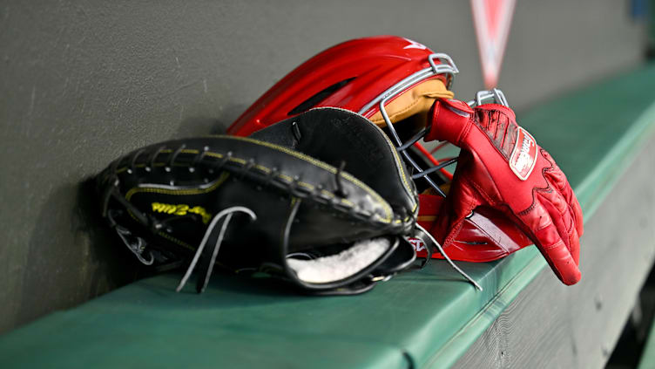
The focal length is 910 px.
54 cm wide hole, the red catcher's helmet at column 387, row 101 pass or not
yes
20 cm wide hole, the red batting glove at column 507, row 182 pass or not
yes
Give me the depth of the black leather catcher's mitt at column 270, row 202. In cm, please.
82.3
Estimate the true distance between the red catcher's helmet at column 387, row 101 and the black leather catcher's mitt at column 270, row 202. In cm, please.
23.3
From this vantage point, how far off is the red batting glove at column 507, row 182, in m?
0.904
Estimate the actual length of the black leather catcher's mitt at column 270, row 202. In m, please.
0.290
